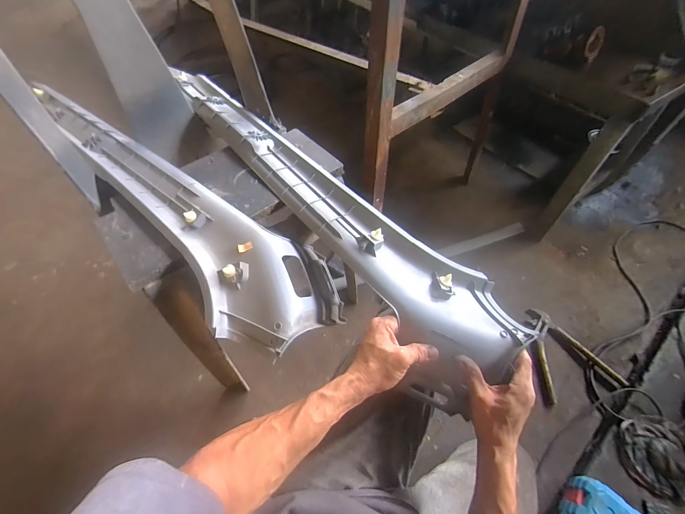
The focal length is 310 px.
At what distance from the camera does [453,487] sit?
1.566 ft

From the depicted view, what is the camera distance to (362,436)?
1.369ft

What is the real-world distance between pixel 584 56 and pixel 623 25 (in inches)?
4.80

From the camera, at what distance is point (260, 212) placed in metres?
0.507

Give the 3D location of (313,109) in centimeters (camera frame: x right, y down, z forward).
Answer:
(-14.1, -71.3, 149.5)

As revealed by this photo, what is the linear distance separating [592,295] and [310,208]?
83.9 cm

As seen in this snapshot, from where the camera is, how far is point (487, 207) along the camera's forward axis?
109.9 cm

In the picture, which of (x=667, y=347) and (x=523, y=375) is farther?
(x=667, y=347)

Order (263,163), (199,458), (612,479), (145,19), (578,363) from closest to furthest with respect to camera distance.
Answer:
1. (199,458)
2. (263,163)
3. (612,479)
4. (578,363)
5. (145,19)

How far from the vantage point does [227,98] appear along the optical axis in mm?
674

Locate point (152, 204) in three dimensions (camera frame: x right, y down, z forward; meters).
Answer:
(-0.305, -0.084, 0.496)

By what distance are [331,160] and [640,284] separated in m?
0.938

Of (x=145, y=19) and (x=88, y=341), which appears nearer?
(x=88, y=341)

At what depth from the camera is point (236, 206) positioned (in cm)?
51.2

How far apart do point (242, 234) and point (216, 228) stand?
0.140 ft

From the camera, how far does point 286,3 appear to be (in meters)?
1.872

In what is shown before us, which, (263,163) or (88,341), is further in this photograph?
(88,341)

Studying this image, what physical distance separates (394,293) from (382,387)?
0.121m

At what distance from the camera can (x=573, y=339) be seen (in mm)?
782

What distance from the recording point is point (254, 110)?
0.647m

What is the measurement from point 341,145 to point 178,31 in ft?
4.341

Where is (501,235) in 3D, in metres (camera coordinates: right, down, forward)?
(0.537, -0.072, 1.046)

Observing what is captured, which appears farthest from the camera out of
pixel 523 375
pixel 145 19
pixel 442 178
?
pixel 145 19
